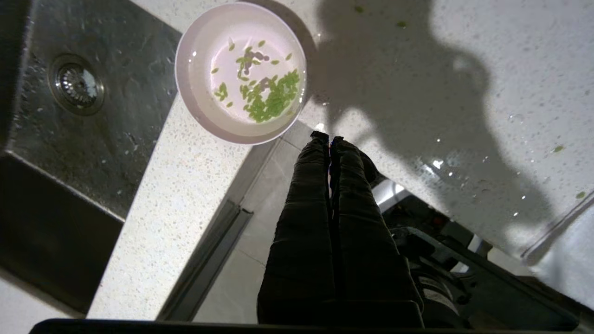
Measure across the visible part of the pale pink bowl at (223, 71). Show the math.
Actual size: about 12.3 cm
Edges: (175, 67), (306, 78)
Size in the image = sqrt((306 - 175)^2 + (78 - 67)^2) = 131 px
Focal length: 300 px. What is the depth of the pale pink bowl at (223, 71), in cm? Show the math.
Distance = focal length * actual size / size in the image = 300 * 12.3 / 131 = 28.2 cm
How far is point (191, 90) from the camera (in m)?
0.29
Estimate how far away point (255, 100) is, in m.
0.30
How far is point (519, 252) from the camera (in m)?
0.32
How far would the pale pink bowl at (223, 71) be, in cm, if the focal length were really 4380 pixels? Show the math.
Distance = focal length * actual size / size in the image = 4380 * 12.3 / 131 = 411.3 cm
